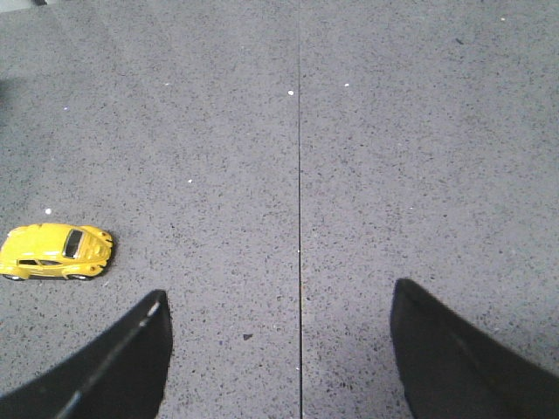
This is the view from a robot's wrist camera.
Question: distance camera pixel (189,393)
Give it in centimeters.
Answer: Approximately 32.3 centimeters

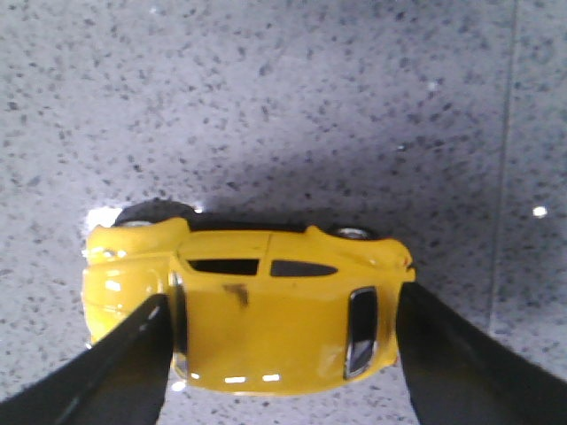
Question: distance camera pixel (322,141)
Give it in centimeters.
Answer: Approximately 14.3 centimeters

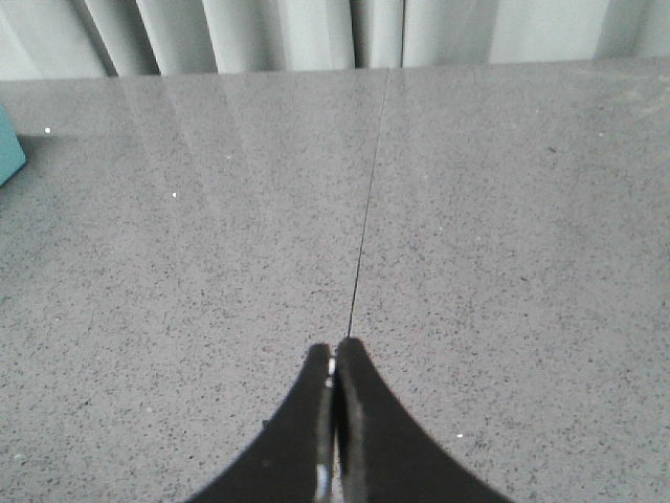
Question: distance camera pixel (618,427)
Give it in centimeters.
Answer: Approximately 29.3 centimeters

